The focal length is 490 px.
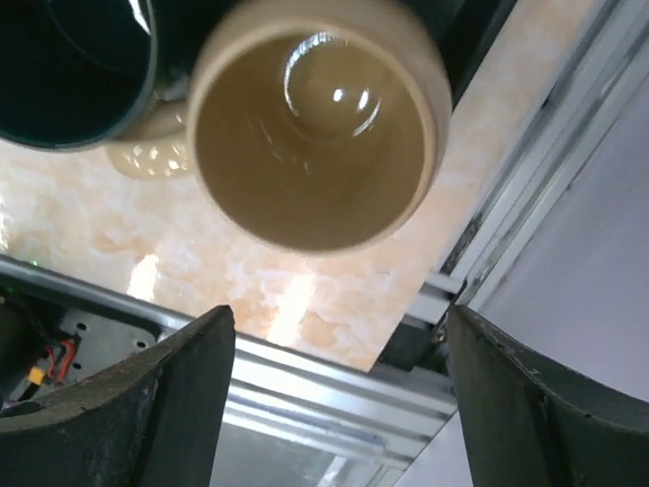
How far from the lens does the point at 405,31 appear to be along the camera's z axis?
156 millimetres

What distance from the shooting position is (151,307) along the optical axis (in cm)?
33.3

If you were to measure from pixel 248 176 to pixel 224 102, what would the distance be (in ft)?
0.099

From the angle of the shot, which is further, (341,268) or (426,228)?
(341,268)

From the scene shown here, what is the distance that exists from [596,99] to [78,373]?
15.17 inches

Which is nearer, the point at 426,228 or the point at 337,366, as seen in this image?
the point at 426,228

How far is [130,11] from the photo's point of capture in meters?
0.230

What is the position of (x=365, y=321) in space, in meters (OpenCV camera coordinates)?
(0.028, 0.052, 0.321)

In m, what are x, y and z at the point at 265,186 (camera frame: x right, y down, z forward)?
(-0.024, -0.023, 0.200)

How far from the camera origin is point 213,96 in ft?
0.541

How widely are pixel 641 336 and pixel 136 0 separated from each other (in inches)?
10.53

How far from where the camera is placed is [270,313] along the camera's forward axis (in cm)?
32.4

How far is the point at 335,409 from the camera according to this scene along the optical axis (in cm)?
36.7

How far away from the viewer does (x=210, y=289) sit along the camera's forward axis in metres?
0.318

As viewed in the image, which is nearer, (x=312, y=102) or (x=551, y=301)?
(x=312, y=102)

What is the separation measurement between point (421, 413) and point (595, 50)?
0.865 ft

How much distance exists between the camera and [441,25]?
0.221 metres

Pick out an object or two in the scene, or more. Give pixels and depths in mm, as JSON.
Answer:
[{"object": "beige mug", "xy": [314, 123], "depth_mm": 234}, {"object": "adjoining dark green mug", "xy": [10, 44], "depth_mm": 208}]
